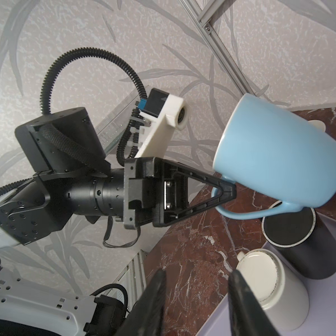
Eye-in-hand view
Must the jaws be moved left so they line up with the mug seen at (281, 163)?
No.

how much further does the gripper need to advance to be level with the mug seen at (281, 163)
8.5 centimeters.

